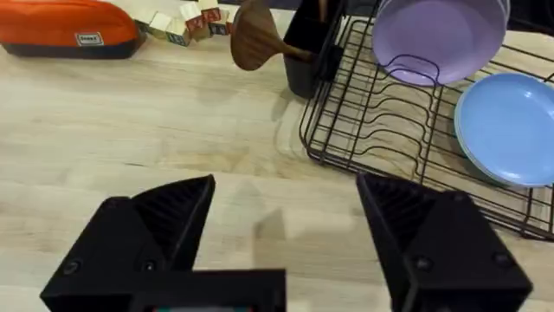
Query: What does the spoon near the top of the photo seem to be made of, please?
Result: The spoon seems to be made of wood.
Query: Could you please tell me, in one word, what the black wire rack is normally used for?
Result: Drying
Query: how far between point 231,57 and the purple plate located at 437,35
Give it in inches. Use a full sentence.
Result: Point 231,57 and the purple plate located at 437,35 are 12.9 inches apart.
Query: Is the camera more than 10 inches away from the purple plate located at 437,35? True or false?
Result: true
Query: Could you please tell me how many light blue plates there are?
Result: There is one light blue plate.
